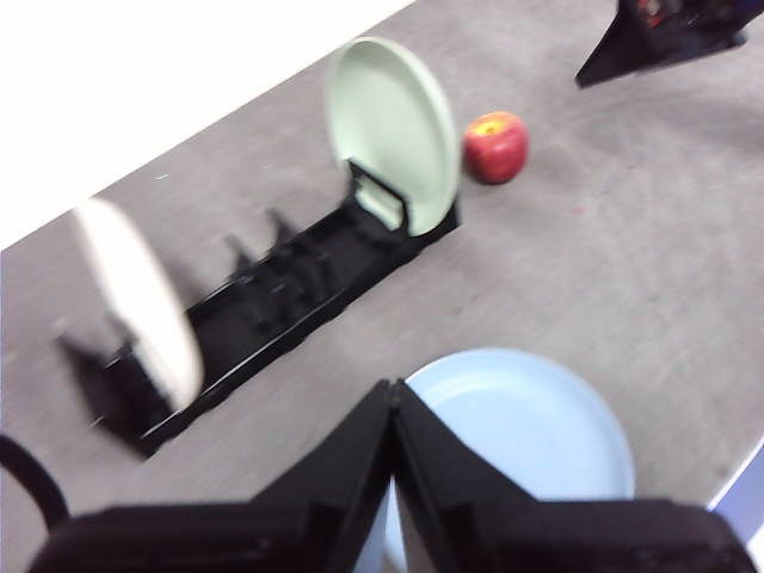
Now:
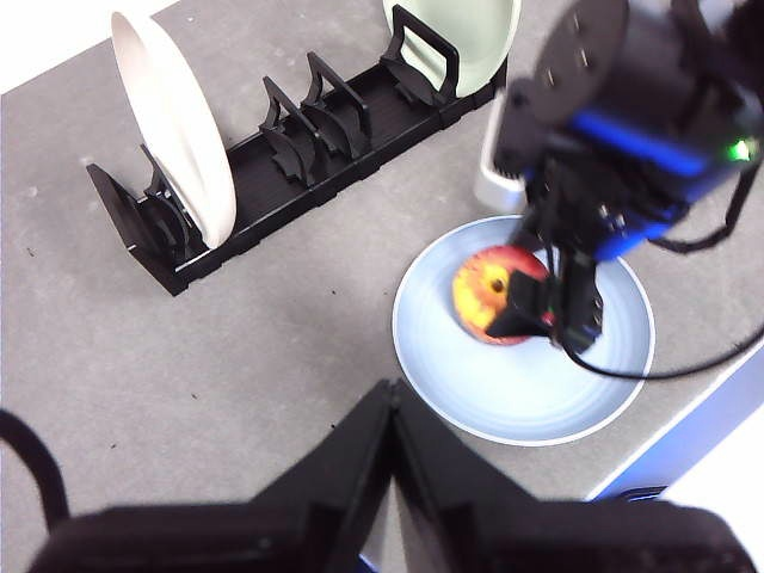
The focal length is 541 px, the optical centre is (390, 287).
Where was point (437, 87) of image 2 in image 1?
[394, 228]
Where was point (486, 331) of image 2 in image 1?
hidden
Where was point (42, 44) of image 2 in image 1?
[20, 212]
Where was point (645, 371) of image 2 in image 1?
hidden
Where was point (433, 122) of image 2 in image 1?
[394, 258]
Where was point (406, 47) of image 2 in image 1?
[364, 190]
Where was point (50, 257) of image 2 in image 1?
[21, 428]
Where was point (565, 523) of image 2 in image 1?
on the gripper
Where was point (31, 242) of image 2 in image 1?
[6, 412]
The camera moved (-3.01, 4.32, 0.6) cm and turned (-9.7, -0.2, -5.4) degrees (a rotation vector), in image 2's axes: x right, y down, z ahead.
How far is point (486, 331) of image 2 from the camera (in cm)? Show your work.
In image 1: hidden, so can't triangulate
Estimated depth ≈ 41.7 cm
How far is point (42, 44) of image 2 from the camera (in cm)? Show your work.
In image 1: (20, 212)
Lens distortion: small
Corrected for the turn = (20, 212) rotated by (9.7, 0.2, 5.4) degrees = (20, 79)
Parallax in y = 79 - 44 = 35 px
Pixels from centre = 79 - 287 = -208 px
Depth = (focal length · move down - pixels from centre · move ahead) / parallax = (541 · 4.32 - (-208) · 0.6) / 35 = (2337.12 - (-124.8)) / 35 = 2461.92 / 35 = 70.3 cm
